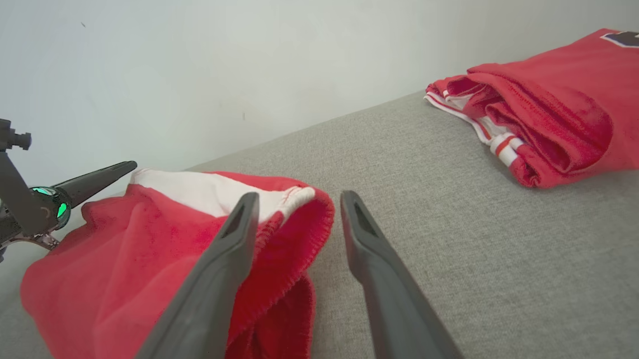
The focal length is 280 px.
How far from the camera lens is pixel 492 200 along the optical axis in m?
0.171

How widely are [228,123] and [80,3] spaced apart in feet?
0.998

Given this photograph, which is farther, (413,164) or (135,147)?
(135,147)

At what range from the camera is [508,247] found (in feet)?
0.474

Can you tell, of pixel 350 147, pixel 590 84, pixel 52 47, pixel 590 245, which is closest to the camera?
pixel 590 245

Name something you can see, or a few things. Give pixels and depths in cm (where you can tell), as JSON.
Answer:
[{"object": "pale wall", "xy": [230, 53], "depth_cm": 48.8}, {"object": "cushion", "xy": [511, 260], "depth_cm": 13.9}, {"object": "garment", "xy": [136, 260]}]

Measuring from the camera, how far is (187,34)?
46.8 cm

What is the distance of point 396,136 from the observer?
0.267 meters

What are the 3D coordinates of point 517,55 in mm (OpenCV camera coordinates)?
(363, -228, 510)

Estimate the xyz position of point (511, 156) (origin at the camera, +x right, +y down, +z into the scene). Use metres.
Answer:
(0.120, -0.014, 0.173)

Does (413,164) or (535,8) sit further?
(535,8)

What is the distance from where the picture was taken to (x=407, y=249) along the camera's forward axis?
0.524 ft

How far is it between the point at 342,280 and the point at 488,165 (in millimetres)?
133

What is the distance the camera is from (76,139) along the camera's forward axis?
1.805 feet

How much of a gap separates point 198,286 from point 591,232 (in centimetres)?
18.5

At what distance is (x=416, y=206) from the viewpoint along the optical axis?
18.5cm

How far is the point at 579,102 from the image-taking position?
0.165m

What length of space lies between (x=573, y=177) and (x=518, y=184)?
0.027 meters
